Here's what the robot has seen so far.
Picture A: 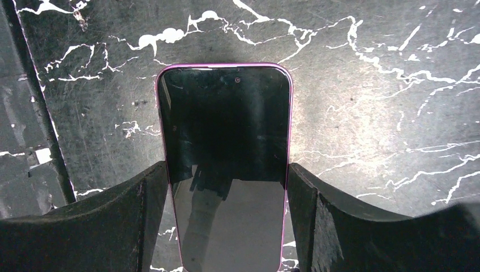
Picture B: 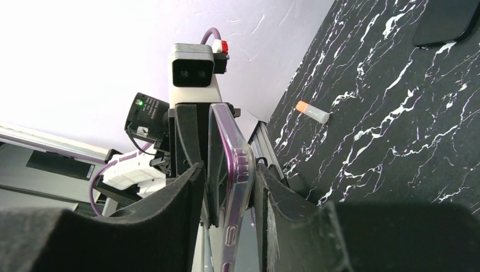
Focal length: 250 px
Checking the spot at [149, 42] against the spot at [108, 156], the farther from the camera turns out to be the spot at [149, 42].
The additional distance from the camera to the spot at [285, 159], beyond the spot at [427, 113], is 291 mm.
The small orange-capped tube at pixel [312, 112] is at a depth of 523 mm.
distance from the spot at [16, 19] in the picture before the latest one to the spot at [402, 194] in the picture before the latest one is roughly 281 mm
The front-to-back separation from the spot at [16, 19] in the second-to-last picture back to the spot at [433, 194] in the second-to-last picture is 27 mm.
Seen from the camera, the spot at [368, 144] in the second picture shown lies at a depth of 372 mm.
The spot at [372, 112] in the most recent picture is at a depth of 384 mm.
